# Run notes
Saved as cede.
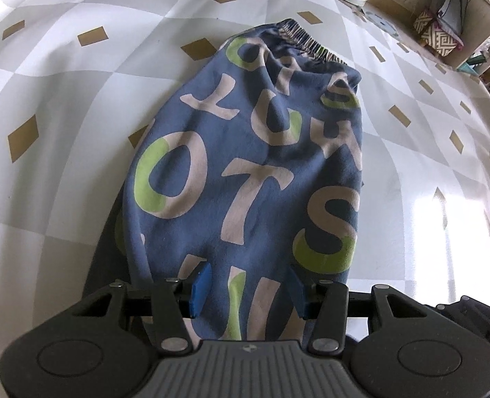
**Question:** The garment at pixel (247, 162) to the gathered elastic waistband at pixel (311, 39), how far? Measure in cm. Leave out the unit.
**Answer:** 23.4

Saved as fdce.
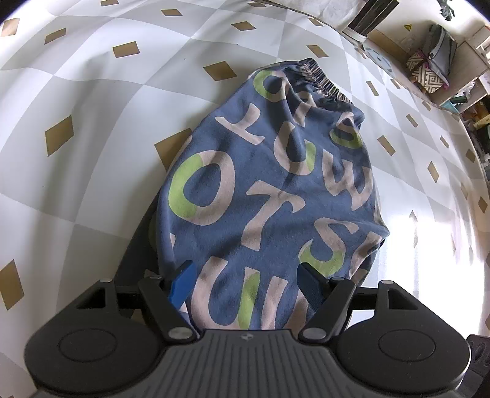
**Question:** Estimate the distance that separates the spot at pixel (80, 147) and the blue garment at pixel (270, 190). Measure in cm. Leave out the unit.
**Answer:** 21.1

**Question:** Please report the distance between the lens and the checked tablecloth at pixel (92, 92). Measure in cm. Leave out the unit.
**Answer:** 21.4

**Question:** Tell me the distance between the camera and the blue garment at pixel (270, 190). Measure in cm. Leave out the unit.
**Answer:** 22.1

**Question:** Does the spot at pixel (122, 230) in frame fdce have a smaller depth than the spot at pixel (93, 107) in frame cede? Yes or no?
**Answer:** Yes.

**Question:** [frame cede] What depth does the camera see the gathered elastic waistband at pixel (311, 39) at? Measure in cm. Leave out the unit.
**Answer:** 30.4

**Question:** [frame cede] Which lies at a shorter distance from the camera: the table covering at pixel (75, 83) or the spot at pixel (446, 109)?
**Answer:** table covering at pixel (75, 83)

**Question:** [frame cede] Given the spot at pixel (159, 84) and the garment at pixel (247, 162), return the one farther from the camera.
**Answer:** spot at pixel (159, 84)

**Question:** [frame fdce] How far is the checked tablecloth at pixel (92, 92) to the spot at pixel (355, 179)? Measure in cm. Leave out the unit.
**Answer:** 36.1

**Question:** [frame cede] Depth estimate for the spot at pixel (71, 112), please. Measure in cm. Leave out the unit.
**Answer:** 20.5

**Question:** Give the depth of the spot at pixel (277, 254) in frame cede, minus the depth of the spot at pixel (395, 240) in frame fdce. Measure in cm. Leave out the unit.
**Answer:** -7.1

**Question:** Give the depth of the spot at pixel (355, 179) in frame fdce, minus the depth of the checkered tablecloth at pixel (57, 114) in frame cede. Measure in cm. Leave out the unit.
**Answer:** 6.3

